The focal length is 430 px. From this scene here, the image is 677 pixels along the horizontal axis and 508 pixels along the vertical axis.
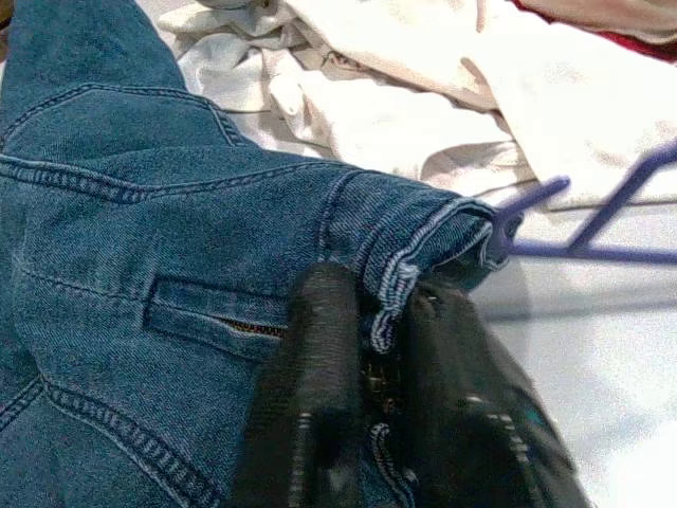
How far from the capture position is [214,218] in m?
0.13

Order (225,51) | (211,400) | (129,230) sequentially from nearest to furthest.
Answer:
(211,400) → (129,230) → (225,51)

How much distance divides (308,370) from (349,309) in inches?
0.66

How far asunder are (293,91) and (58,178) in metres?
0.19

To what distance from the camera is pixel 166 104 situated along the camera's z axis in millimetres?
213

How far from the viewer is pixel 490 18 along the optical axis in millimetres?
290

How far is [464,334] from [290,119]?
0.902 feet

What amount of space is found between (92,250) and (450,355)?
0.424 ft

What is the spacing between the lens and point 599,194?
233mm

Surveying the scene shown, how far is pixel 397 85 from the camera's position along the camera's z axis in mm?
299

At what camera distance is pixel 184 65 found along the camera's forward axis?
37.3 centimetres

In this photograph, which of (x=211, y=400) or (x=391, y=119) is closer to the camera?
(x=211, y=400)

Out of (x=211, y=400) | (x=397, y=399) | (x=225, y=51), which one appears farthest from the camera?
(x=225, y=51)

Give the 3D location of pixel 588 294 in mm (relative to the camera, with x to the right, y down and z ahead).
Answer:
(120, 16, 211)

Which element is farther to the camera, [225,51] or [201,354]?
[225,51]

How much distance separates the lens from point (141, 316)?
133 millimetres

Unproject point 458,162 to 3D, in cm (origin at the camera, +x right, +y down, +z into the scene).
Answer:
(6.9, -6.0, 26.1)

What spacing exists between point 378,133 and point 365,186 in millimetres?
185

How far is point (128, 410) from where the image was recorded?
12.0 cm

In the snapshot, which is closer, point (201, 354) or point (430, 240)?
point (430, 240)

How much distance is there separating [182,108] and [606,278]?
0.23 metres

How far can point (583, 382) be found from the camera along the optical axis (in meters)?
0.19

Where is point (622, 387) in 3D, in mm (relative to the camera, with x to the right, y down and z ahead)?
(121, 55, 187)
